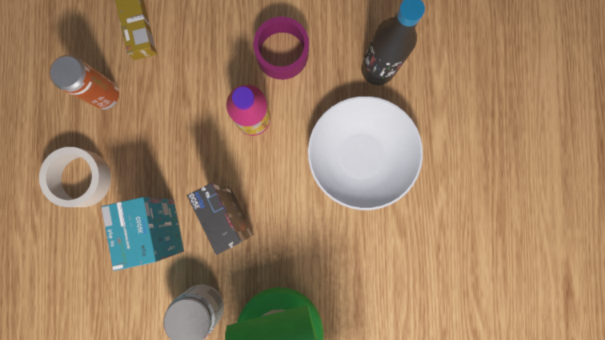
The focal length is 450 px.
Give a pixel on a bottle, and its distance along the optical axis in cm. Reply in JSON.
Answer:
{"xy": [393, 42], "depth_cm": 62.1}

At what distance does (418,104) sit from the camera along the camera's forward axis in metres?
0.782

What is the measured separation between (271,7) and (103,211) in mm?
447

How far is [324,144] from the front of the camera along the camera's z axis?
0.756 meters

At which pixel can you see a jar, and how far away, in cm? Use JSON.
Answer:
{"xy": [193, 315], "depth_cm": 64.0}

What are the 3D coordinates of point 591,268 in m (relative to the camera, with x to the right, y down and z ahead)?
(0.481, 0.164, 0.761)

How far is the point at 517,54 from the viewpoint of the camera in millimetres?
792

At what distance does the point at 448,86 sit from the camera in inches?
30.94

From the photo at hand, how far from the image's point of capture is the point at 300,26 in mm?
743

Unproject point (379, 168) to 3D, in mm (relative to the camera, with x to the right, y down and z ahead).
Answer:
(131, -2, 768)

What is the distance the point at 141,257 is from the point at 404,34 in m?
0.459

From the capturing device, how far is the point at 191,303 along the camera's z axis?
641 mm

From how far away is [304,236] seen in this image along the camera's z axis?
2.494 ft

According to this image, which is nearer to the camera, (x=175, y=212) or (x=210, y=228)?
(x=210, y=228)

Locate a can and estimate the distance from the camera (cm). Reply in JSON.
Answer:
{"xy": [83, 82], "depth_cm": 65.1}

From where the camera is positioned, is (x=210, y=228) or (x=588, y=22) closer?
(x=210, y=228)

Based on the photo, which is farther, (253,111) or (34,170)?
(34,170)

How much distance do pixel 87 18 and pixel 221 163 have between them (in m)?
0.352

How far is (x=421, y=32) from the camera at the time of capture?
794mm

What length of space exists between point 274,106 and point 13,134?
46.0 centimetres
